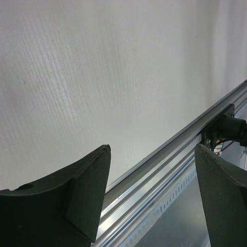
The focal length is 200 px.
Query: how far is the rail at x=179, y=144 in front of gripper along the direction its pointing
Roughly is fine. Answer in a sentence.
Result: The rail at x=179, y=144 lies ahead of the gripper tips, along the gripper axis, by 16 centimetres.
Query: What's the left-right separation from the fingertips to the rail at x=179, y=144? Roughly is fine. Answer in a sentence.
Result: The left/right gap between the gripper fingers and the rail at x=179, y=144 measures 6 centimetres to the right.
